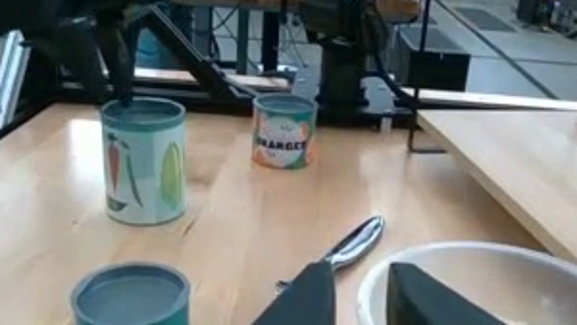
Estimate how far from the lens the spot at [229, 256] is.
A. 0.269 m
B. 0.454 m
B
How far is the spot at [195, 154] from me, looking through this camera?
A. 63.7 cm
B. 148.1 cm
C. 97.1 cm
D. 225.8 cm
A
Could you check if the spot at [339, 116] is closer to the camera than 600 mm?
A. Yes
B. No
B
